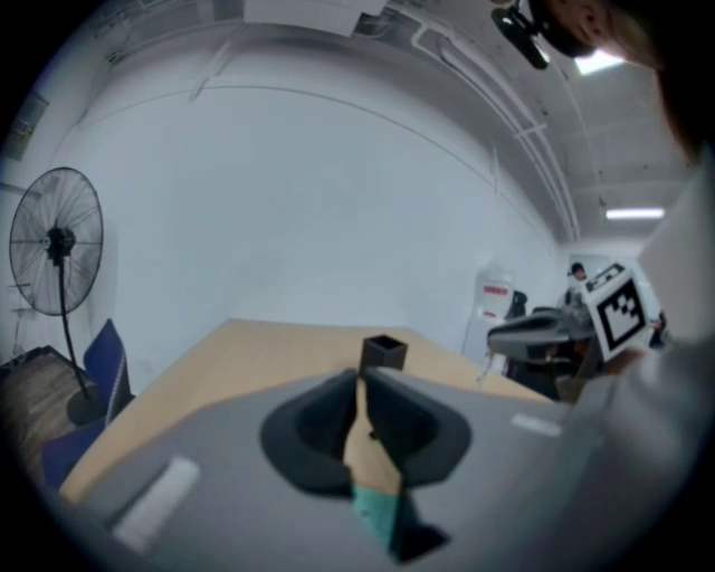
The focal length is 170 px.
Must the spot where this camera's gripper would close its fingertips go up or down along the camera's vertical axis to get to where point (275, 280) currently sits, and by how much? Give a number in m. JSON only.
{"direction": "up", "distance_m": 0.075}

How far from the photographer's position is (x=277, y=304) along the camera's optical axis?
29.30 inches

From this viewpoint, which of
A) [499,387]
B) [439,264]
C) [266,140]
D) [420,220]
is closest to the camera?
[499,387]

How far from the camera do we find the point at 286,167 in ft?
2.211

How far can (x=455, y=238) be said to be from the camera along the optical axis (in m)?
1.088

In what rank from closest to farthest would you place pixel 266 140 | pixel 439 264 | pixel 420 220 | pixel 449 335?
pixel 266 140 < pixel 420 220 < pixel 439 264 < pixel 449 335

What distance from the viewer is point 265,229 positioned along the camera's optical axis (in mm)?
683

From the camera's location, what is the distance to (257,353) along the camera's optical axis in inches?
17.68

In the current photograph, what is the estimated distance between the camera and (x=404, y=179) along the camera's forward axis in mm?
899

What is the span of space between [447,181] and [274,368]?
4.722ft

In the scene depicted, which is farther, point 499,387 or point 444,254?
point 444,254

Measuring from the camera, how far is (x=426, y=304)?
105.3cm

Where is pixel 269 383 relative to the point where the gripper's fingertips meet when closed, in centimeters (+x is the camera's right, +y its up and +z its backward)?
(-21.5, -17.5, -22.3)

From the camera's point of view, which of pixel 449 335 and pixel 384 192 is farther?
pixel 449 335

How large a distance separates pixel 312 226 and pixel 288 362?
0.595 meters

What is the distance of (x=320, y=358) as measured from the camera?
1.646ft

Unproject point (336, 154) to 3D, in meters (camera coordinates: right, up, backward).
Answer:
(-0.117, 0.686, -0.749)

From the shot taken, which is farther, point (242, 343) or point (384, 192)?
point (384, 192)

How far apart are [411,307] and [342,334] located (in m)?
0.493

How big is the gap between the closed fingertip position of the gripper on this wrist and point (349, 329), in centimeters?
74.9

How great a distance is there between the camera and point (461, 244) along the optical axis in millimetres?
1118

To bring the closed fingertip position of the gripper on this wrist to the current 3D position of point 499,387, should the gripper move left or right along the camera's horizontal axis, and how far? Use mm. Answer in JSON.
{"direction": "right", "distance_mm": 429}

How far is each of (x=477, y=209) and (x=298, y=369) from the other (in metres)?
1.612

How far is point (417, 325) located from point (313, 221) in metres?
0.871

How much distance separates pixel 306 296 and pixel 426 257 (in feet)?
2.438

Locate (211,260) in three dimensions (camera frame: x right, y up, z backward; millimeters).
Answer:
(-658, 111, -609)

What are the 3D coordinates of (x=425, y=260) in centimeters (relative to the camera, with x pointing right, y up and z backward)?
(41.2, 15.5, -100.9)
